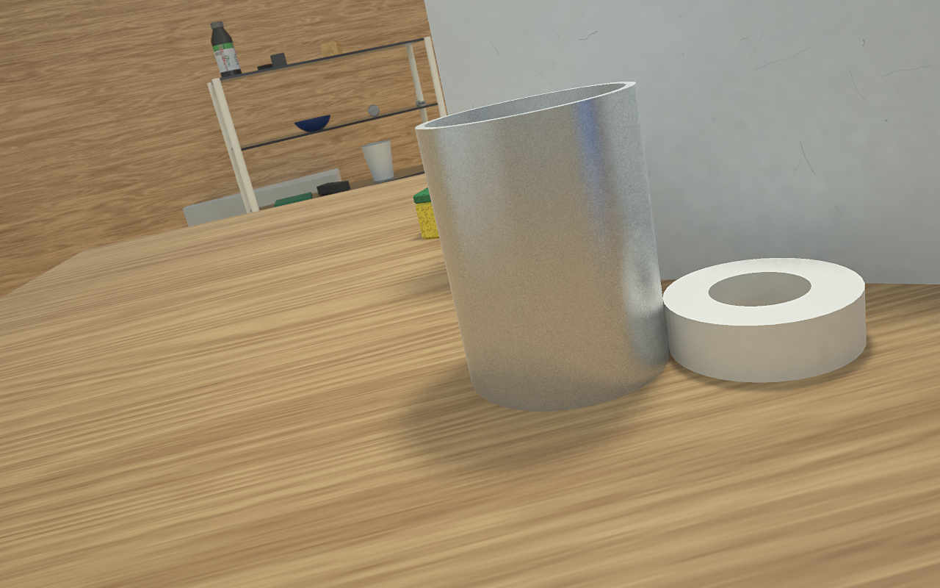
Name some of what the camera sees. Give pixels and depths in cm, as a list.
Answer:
- mug [550, 245]: 20.5 cm

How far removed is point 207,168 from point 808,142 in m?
2.47

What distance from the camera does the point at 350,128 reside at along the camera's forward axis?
264.0 centimetres

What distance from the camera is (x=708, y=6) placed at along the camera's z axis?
0.866 ft

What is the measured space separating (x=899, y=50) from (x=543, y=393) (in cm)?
16.6

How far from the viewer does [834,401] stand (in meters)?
0.20

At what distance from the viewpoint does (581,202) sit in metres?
0.20

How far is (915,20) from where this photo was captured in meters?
0.23

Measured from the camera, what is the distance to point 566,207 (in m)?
0.20

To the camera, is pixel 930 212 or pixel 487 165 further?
pixel 930 212

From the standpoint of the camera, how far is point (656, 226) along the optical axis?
0.31 m

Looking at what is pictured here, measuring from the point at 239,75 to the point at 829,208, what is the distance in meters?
1.65

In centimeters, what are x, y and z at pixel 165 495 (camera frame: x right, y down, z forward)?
(-9.7, 6.4, 22.3)

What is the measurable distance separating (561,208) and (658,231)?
122mm

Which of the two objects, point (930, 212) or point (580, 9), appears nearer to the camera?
point (930, 212)

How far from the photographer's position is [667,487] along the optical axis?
0.17 m

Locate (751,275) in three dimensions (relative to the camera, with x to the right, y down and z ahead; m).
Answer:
(0.100, -0.006, 0.250)

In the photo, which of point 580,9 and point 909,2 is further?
point 580,9
